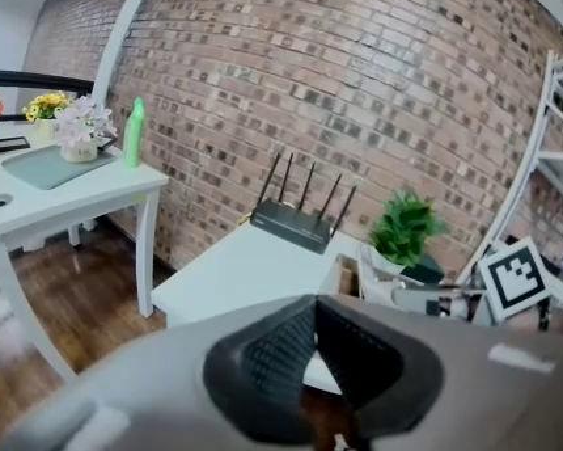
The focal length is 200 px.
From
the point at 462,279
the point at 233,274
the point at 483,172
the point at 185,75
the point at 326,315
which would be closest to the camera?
the point at 326,315

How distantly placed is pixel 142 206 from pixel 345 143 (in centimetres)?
76.9

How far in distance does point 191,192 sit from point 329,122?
2.322 feet

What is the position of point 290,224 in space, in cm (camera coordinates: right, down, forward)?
(2.5, -0.1, 58.3)

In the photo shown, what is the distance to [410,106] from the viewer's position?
1.799 feet

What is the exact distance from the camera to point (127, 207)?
1.13m

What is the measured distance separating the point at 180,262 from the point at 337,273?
3.452 ft

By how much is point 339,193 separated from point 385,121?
32.6cm

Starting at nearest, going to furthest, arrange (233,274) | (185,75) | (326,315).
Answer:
(326,315) → (233,274) → (185,75)

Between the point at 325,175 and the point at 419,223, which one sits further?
the point at 325,175

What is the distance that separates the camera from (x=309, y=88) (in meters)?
0.63

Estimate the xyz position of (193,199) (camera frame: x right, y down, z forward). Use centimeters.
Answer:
(-43.7, -11.8, 93.6)

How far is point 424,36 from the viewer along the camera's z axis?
423 mm

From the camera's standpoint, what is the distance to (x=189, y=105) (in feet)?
2.56

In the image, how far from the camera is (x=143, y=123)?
0.55 metres

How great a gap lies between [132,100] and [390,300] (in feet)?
4.67

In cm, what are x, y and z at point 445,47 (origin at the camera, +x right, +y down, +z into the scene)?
(61.6, -66.3, 41.3)

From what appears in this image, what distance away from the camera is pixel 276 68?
63.1 centimetres

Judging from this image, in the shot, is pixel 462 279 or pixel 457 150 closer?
pixel 457 150

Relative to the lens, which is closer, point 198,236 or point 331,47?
point 331,47

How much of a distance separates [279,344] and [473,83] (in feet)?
3.27

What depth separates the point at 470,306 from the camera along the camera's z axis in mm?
152

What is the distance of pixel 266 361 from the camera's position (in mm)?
69
